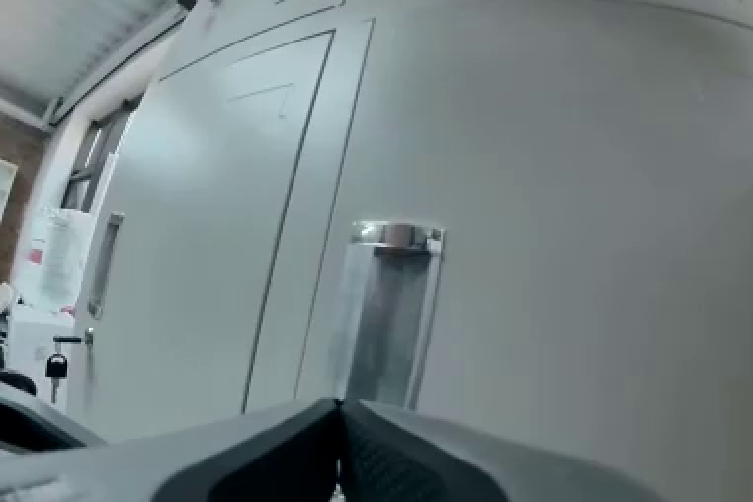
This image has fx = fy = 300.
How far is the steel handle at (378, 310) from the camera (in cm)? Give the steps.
Physical span ≈ 4.0 cm
Opposite edges: (340, 305), (430, 319)
Span in pixels = √((430 − 340)² + (319 − 305)²) = 91 px
Depth = focal length × physical span / span in pixels = 300 × 4.0 / 91 = 13.2 cm
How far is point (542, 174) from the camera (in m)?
0.109
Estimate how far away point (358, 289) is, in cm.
13.3
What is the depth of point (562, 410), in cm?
8.6
